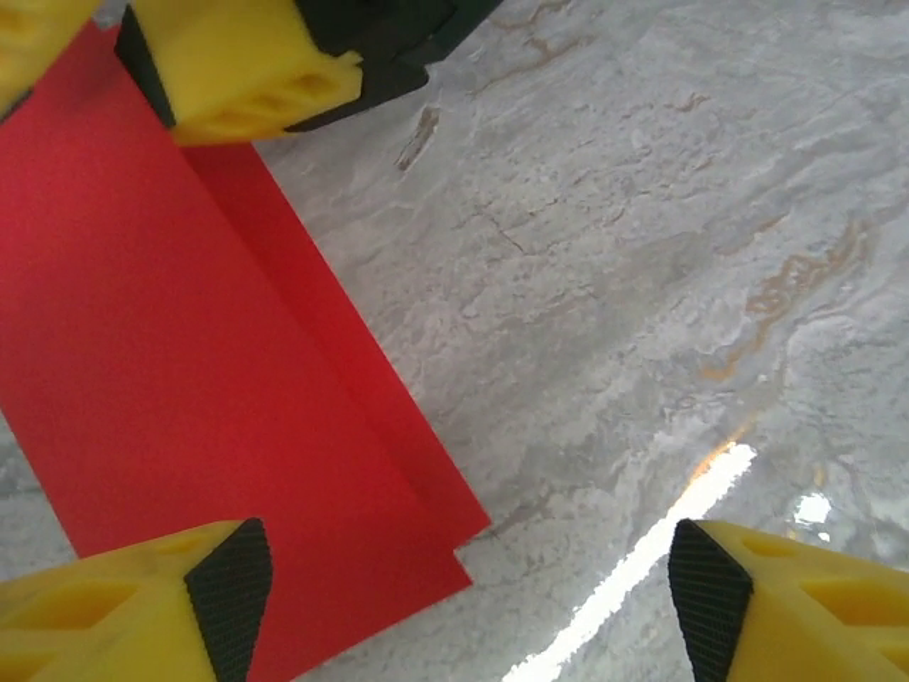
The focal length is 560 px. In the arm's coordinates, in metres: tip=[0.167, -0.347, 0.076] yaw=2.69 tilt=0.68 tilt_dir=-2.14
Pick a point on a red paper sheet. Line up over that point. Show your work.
Red paper sheet: pixel (172, 404)
Going straight down, the gripper lands at: (448, 521)
Offset right in the picture ≈ -0.063 m
Offset up in the picture ≈ 0.027 m
Picture right, in the arm's axes = (cos(yaw), sin(yaw)) = (cos(2.69), sin(2.69)) = (-0.900, 0.436)
Picture up, in the arm's axes = (-sin(yaw), cos(yaw)) = (-0.436, -0.900)
Move = offset right × picture right + offset up × picture up = -0.063 × (-0.900, 0.436) + 0.027 × (-0.436, -0.900) = (0.045, -0.052) m
New position = tip + move = (0.167, -0.347) + (0.045, -0.052) = (0.212, -0.399) m
Length of the move = √(0.045² + (-0.052)²) = 0.069 m
Already lined up (within 0.02 m)? 0.069 ≥ 0.02, so no
